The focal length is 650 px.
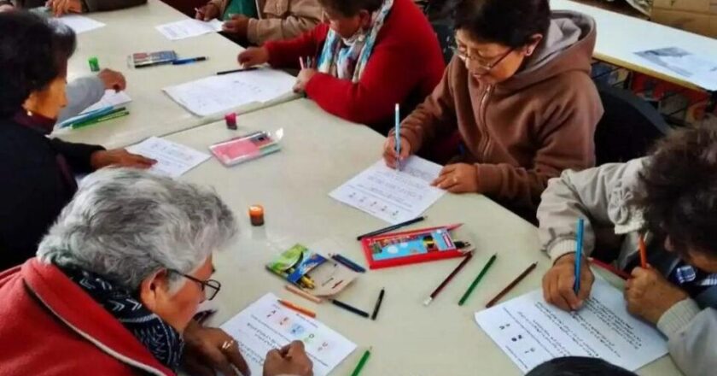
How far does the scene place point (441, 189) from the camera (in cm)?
162

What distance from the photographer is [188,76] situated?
2.30m

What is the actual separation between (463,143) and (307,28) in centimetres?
99

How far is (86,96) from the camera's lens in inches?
78.7

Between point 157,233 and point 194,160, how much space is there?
867 millimetres

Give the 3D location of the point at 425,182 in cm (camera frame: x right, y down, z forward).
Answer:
(17, -1, 165)

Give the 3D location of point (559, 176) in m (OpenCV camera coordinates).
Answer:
(0.51, -0.03, 1.64)

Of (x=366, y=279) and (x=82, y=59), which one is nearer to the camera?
(x=366, y=279)

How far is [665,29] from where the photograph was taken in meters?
2.95

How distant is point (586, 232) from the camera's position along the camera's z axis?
1.40 meters

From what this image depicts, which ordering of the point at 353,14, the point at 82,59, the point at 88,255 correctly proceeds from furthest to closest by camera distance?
the point at 82,59 > the point at 353,14 > the point at 88,255

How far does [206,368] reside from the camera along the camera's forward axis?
1.10m

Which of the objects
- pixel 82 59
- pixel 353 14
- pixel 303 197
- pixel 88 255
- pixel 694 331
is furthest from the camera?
pixel 82 59

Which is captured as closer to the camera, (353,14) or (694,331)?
(694,331)

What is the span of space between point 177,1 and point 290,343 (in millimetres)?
2672

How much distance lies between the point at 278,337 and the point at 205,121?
0.98m

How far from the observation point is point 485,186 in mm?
1628

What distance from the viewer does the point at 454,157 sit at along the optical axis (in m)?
2.06

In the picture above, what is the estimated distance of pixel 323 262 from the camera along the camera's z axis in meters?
1.36

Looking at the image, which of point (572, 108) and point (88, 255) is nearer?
point (88, 255)

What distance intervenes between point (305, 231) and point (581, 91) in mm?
767

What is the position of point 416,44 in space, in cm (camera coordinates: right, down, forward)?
(18, -45, 202)

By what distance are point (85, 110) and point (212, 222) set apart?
49.0 inches
